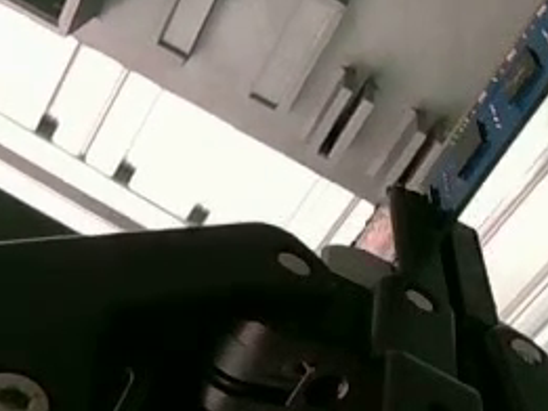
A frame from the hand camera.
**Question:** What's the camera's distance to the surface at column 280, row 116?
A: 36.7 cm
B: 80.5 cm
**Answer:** A: 36.7 cm

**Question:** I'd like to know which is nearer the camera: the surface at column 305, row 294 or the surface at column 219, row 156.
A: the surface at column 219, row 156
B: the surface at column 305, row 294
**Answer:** B: the surface at column 305, row 294

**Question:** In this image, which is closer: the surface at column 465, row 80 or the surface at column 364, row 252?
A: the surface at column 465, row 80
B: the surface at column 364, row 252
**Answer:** B: the surface at column 364, row 252

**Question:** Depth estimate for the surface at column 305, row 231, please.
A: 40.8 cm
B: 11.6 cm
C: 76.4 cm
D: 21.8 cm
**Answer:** A: 40.8 cm

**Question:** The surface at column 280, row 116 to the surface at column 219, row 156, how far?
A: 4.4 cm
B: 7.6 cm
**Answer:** A: 4.4 cm

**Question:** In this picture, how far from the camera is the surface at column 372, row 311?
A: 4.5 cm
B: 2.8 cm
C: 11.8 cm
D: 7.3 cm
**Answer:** C: 11.8 cm

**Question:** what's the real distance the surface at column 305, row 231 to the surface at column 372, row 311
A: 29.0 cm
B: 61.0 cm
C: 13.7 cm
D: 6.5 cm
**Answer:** A: 29.0 cm

